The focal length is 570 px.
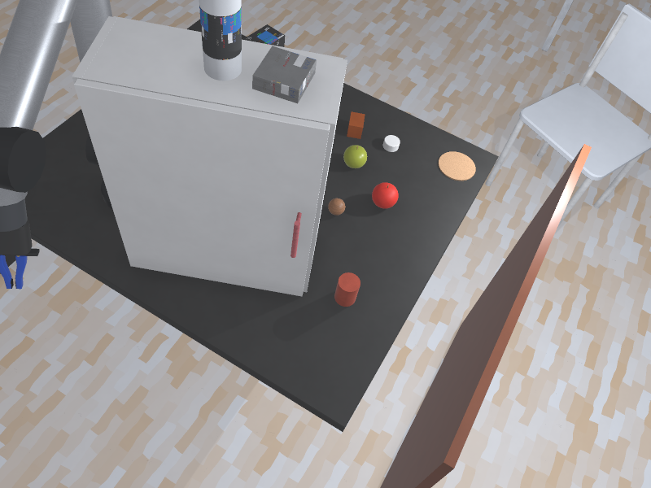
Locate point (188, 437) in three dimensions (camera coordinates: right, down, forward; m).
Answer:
(-0.470, 0.662, 1.963)

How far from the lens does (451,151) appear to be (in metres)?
1.613

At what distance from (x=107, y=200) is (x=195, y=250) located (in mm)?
312

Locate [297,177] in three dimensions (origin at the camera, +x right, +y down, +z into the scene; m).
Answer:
(-0.048, -0.112, 0.972)

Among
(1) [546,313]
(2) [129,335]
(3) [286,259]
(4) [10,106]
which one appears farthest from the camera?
(1) [546,313]

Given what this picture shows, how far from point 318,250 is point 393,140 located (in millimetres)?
419

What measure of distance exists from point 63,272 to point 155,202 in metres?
1.393

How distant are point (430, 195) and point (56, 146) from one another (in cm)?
97.6

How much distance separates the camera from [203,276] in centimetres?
128.7

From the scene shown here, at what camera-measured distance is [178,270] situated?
4.196 feet

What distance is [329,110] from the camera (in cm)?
89.8

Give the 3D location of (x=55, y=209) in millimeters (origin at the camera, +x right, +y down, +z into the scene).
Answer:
(-640, -82, 1360)

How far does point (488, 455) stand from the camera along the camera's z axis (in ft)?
6.707

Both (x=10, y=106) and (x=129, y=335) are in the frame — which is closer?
(x=10, y=106)

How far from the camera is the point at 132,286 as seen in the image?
4.158 ft

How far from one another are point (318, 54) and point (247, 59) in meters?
0.121

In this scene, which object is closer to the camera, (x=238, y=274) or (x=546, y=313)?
(x=238, y=274)

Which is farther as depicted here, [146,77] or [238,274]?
[238,274]

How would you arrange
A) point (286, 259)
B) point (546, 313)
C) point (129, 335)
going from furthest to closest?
point (546, 313), point (129, 335), point (286, 259)

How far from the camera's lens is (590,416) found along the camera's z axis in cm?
217.0

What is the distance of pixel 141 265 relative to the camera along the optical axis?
1.284 meters

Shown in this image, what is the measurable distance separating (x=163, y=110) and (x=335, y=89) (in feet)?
0.896

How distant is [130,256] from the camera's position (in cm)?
125.9
